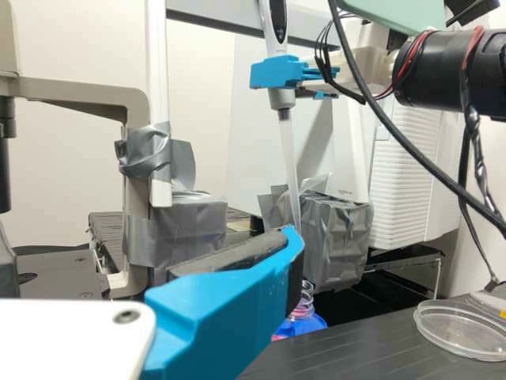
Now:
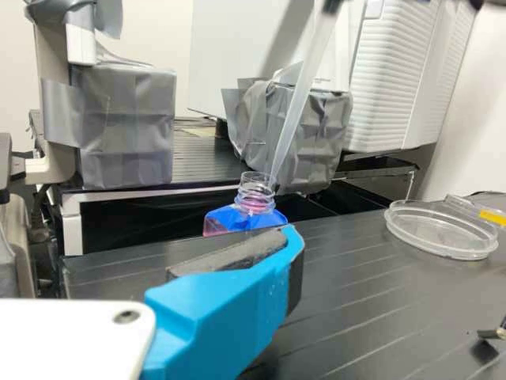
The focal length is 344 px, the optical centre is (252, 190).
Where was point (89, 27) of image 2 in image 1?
[168, 179]
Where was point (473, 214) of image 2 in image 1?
[494, 314]
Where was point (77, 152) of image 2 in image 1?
[150, 270]
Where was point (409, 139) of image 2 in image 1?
[431, 232]
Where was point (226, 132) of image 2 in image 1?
[261, 228]
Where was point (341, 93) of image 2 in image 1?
[363, 203]
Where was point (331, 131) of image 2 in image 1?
[357, 233]
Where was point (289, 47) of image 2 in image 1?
[314, 160]
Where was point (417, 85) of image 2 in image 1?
[430, 186]
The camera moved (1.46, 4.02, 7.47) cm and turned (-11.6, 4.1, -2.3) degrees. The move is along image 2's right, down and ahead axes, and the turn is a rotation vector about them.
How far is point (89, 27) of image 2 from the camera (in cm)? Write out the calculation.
Same point in image 1: (168, 179)
Lens distortion: small
With the camera's turn undone = (168, 179) rotated by (11.6, -4.1, 2.3) degrees = (140, 103)
Disparity in y = 103 - 27 = 76 px
Pixels from centre = 103 - 190 = -87 px
Depth = (focal length * move down - pixels from centre * move ahead) / disparity = (344 * 4.02 - (-87) * 7.47) / 76 = (1382.88 - (-649.89)) / 76 = 2032.77 / 76 = 26.7 cm
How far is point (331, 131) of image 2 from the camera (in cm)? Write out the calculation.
Same point in image 1: (357, 233)
Lens distortion: small
With the camera's turn undone = (357, 233) rotated by (11.6, -4.1, 2.3) degrees = (330, 167)
Disparity in y = 167 - 131 = 36 px
Pixels from centre = 167 - 190 = -23 px
Depth = (focal length * move down - pixels from centre * move ahead) / disparity = (344 * 4.02 - (-23) * 7.47) / 36 = (1382.88 - (-171.81)) / 36 = 1554.69 / 36 = 43.2 cm
